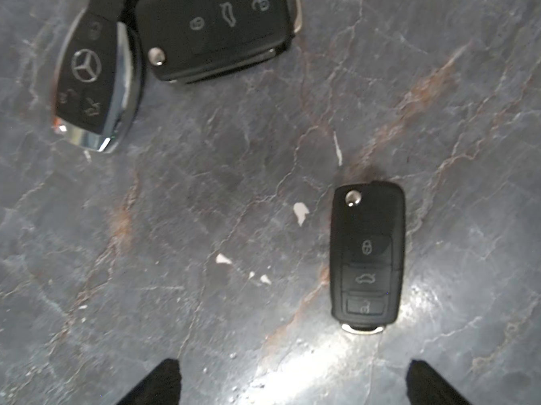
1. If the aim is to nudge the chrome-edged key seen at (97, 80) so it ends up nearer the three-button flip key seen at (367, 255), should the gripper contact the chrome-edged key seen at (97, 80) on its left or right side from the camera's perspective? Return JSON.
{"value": "left"}
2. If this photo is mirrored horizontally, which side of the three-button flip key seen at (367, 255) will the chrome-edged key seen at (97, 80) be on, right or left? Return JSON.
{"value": "right"}
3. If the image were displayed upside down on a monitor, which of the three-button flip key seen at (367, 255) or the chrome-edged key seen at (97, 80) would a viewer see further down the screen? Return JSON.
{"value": "the chrome-edged key"}
